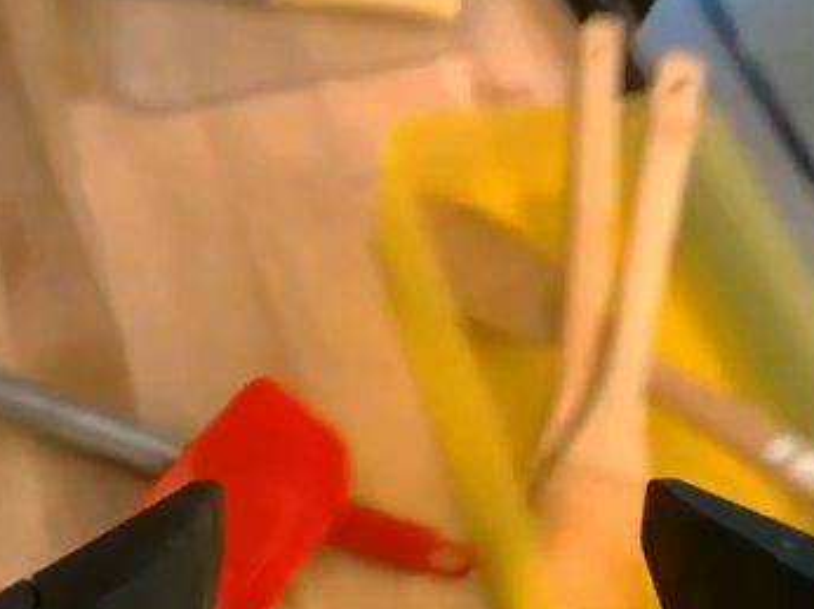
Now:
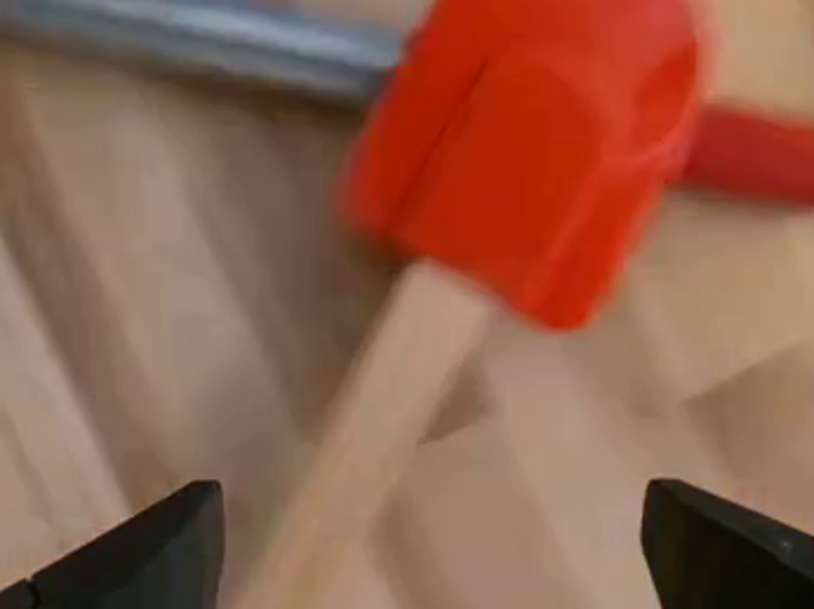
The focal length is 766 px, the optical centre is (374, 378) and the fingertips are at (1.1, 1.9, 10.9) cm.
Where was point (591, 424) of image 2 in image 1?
out of view
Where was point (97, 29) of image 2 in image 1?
[16, 411]
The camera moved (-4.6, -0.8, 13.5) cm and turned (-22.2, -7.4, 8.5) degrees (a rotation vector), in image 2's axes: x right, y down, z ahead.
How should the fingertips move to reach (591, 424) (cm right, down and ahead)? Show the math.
Same point in image 1: out of view, so can't triangulate
Depth: about 18.9 cm
Right of the camera = (x - centre x) * depth / focal length = (591 - 374) * 18.9 / 766 = 5.4 cm
Down from the camera = (y - centre y) * depth / focal length = (424 - 378) * 18.9 / 766 = 1.1 cm
Offset = (right, down, depth) - fingertips = (5.4, 1.1, 18.9) - (1.1, 1.9, 10.9) = (4.3, -0.8, 8.0) cm
Is that point where the fingertips would close? no
